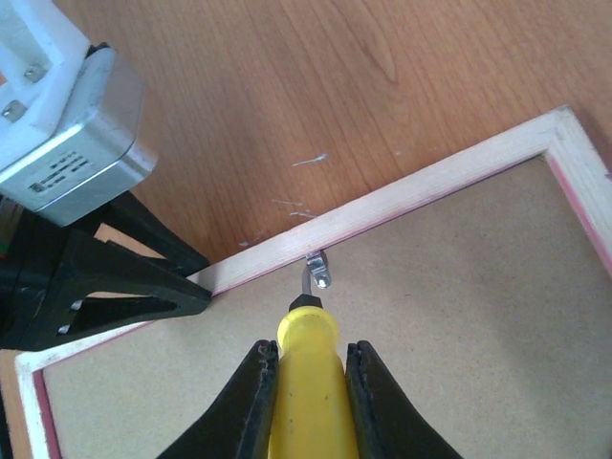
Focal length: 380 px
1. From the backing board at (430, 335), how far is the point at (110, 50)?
Close to 6.7 inches.
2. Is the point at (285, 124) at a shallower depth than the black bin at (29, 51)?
I can't spot any black bin.
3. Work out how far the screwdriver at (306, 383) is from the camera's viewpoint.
About 2.8 inches from the camera.
